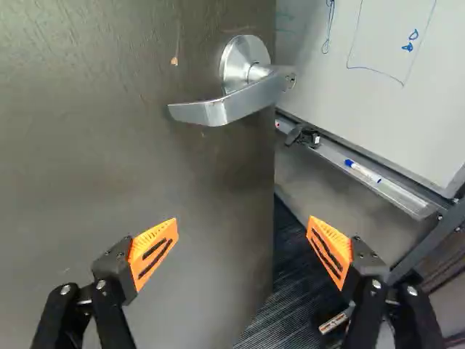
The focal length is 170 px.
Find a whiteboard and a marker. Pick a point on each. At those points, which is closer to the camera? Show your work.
Whiteboard: pixel (380, 63), depth ≈ 42.2 cm
Marker: pixel (370, 174), depth ≈ 51.5 cm
Depths: 42.2 < 51.5
Closer: whiteboard
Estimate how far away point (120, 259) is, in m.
0.12
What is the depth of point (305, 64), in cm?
63.6
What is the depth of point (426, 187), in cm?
42.8
